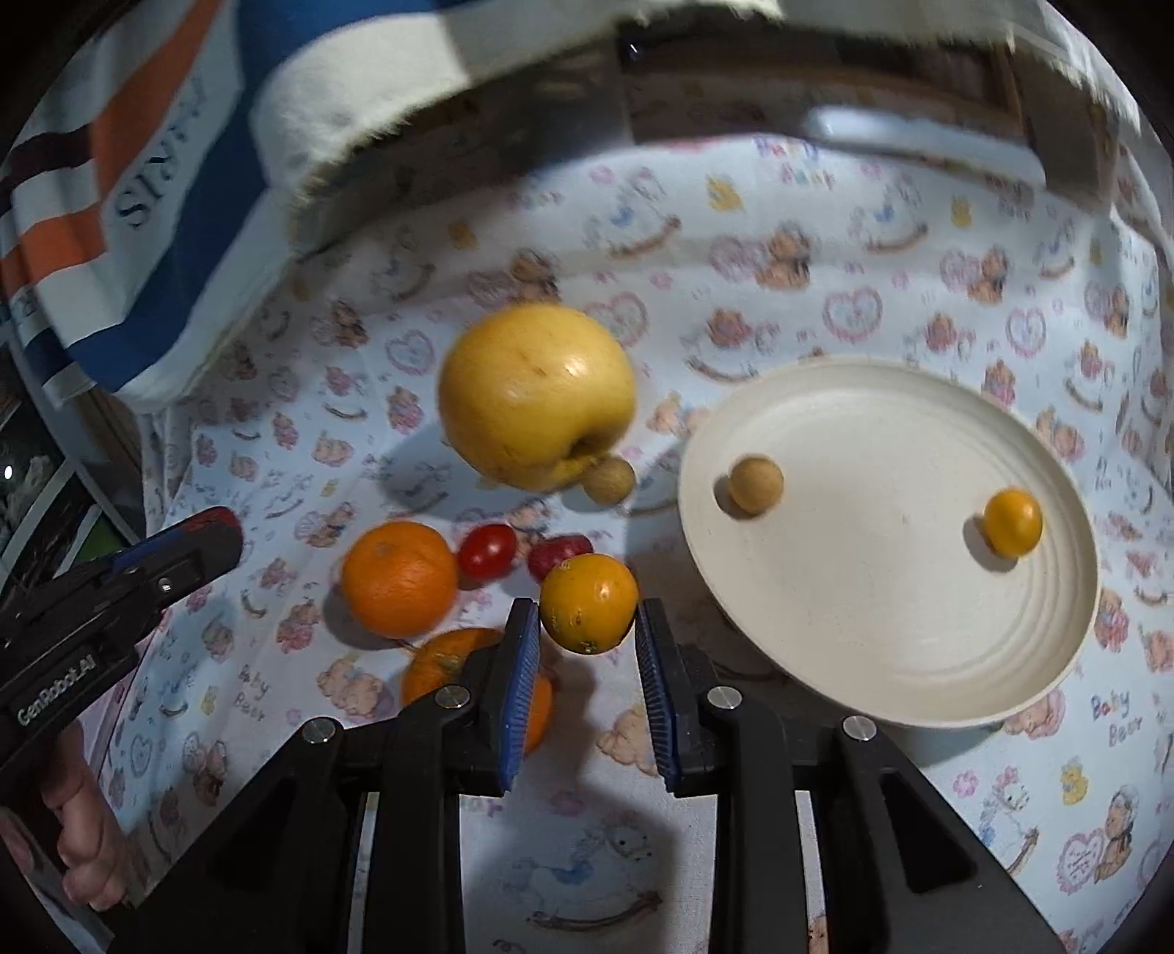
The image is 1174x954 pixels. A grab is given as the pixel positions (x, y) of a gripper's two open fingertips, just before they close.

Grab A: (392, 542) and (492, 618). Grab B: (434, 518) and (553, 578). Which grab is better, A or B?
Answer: A

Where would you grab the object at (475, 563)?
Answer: [[408, 670], [459, 523]]

